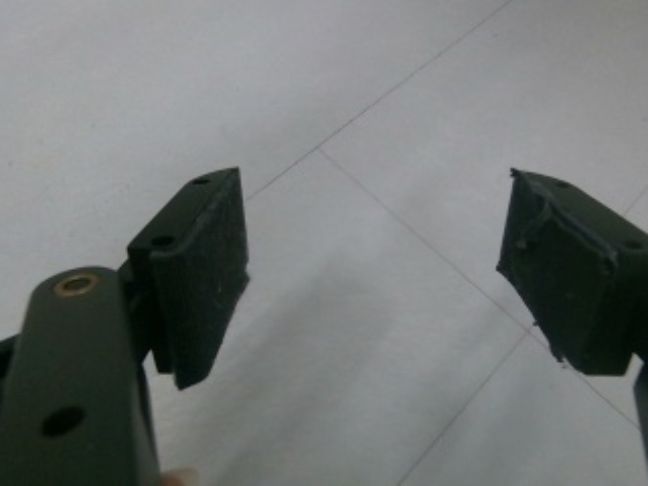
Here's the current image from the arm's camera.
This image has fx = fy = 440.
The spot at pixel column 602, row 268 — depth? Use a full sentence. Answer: The camera depth at the spot at pixel column 602, row 268 is 7.1 centimetres.
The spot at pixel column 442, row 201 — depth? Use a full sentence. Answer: The camera depth at the spot at pixel column 442, row 201 is 14.8 centimetres.
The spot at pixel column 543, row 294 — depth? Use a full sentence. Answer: The camera depth at the spot at pixel column 543, row 294 is 9.0 centimetres.
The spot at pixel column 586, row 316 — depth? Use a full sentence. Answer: The camera depth at the spot at pixel column 586, row 316 is 7.5 centimetres.
